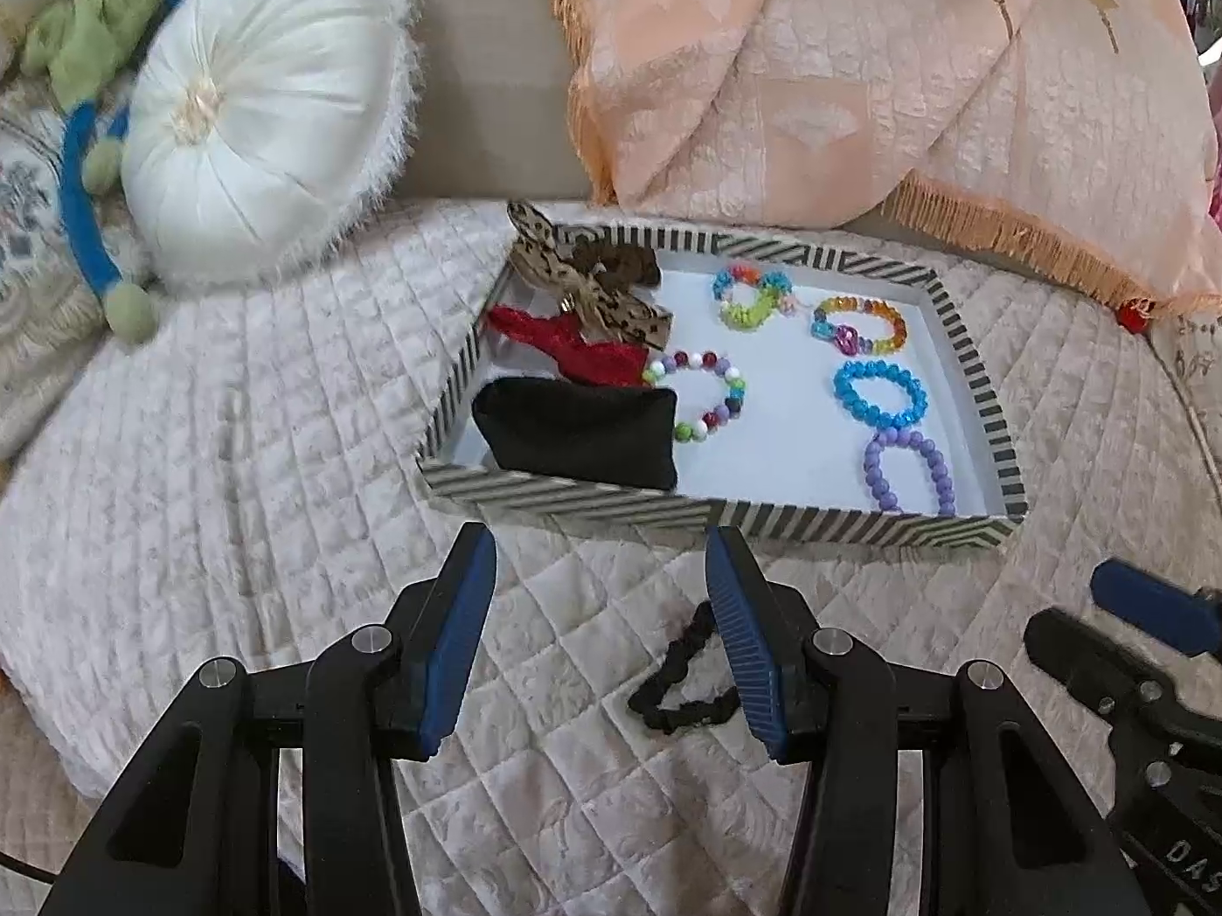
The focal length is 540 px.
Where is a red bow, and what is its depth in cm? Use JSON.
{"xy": [607, 363], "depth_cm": 31.4}
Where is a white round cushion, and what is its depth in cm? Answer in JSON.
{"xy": [272, 90], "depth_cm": 34.9}
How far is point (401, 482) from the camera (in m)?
0.294
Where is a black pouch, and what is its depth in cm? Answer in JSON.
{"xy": [539, 426], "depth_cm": 26.4}
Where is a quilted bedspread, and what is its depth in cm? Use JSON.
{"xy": [223, 489], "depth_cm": 28.4}
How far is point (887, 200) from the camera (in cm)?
41.4
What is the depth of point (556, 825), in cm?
17.3
